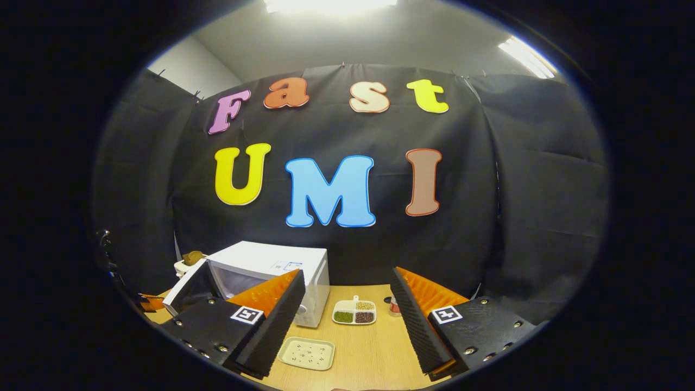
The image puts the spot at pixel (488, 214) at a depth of 61 centimetres.
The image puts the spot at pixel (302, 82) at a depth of 60 centimetres.
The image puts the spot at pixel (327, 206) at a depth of 63 centimetres.
